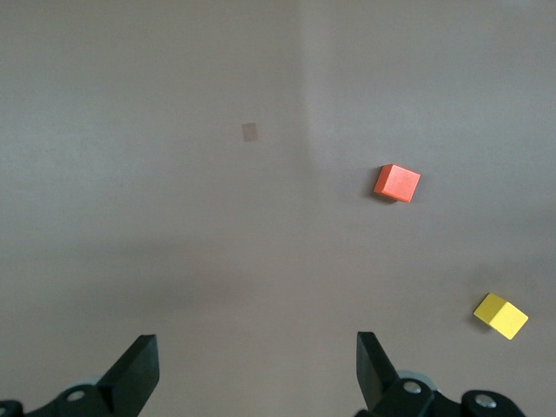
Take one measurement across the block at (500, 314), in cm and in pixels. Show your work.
True size ≈ 5.0 cm
Edges: (492, 327), (509, 303)
Apparent size = √((509 - 492)² + (327 - 303)²) = 29 px
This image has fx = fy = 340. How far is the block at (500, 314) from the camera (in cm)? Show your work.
Depth = focal length × true size / apparent size = 340 × 5.0 / 29 = 58.6 cm
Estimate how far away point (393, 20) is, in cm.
55.3
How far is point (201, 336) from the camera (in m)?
0.595
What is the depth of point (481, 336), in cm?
61.1
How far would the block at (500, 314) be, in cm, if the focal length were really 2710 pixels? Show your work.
Depth = focal length × true size / apparent size = 2710 × 5.0 / 29 = 467.2 cm
